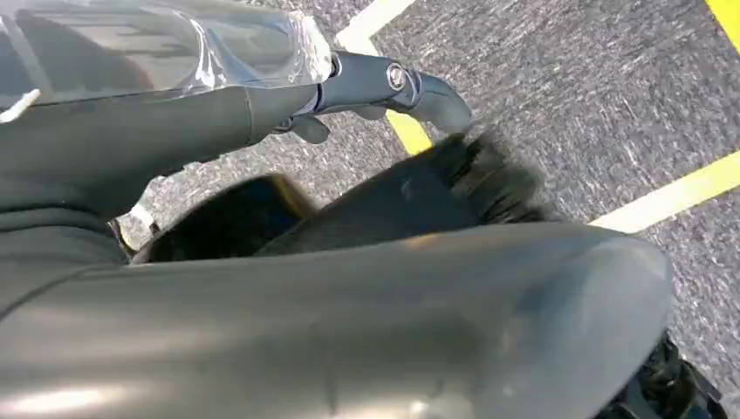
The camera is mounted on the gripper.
Between the spot at pixel <586, 91> and the spot at pixel <541, 164>, how far is it in centimeters? Round it. Reply in plain English.
The spot at pixel <586, 91> lies at a distance from the spot at pixel <541, 164> of about 11 centimetres.
Let me know the depth of the spot at pixel <518, 47>. I need it in centimeters. Round it. Reply in plain English.
The spot at pixel <518, 47> lies at roughly 52 centimetres from the camera.
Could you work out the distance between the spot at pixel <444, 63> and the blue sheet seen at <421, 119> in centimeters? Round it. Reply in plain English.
This image doesn't seem to have a blue sheet in it.
Roughly how far is the floor seen at <611, 114> from the spot at pixel <559, 133> in the actual scene in centimeters? Round it. Reply in plain English.
Straight-line distance, the floor seen at <611, 114> to the spot at pixel <559, 133>: 7 centimetres.
